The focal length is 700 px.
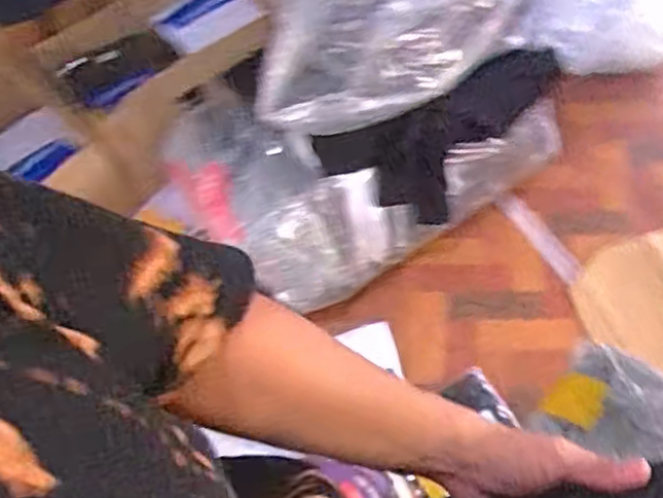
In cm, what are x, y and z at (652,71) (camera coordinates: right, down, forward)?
(84.5, -47.0, 169.9)

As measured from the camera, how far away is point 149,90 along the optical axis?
6.132ft

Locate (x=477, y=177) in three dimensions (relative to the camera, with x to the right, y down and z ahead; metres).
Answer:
(0.334, -0.164, 1.554)

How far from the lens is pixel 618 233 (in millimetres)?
1513

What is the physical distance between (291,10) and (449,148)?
40.7cm

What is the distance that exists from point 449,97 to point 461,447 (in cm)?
97.8

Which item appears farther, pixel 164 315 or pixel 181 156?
pixel 181 156

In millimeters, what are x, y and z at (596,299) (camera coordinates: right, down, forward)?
(579, 113, 1459)

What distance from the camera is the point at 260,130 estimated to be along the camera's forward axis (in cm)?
147.4

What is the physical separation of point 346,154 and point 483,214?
1.306ft

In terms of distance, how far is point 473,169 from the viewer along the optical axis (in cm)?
154.4

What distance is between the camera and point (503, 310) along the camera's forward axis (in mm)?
1505

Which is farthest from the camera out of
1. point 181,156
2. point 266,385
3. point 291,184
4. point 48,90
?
point 48,90

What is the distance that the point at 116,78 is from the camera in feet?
6.50

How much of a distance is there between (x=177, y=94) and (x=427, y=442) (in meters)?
1.57

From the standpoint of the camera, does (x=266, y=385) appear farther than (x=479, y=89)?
No

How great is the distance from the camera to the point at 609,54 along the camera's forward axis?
1.72m

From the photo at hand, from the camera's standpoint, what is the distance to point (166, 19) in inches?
78.70

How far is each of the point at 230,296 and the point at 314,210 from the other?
0.97 meters

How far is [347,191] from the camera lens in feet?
4.57

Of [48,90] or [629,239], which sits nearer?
[629,239]

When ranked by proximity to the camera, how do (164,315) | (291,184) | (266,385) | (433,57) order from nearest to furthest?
1. (164,315)
2. (266,385)
3. (433,57)
4. (291,184)

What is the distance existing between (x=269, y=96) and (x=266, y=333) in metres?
1.04
